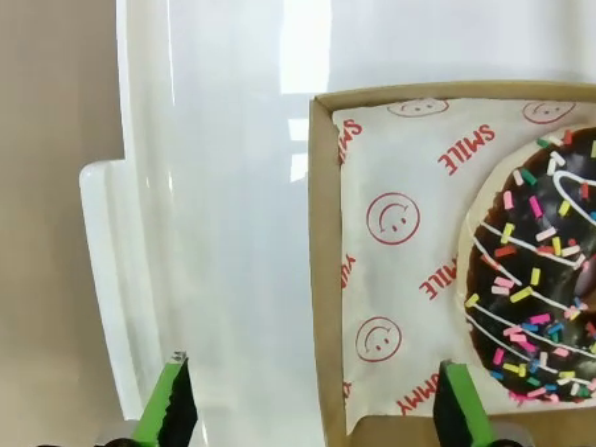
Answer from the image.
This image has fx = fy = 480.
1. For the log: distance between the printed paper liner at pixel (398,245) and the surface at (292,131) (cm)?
5.2 centimeters
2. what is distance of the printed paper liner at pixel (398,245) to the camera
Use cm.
16.1 centimeters
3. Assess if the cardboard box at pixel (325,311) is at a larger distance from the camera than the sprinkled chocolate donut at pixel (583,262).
Yes
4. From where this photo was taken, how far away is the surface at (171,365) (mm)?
133 millimeters
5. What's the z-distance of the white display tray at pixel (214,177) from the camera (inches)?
6.3 inches
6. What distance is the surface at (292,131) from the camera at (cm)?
15.5 centimeters
